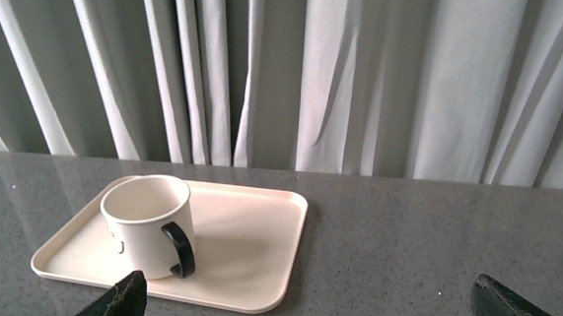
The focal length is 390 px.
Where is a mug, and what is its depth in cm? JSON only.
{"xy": [162, 245], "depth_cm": 40.1}
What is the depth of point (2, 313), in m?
0.400
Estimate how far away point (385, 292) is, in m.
0.419
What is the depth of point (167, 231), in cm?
38.8
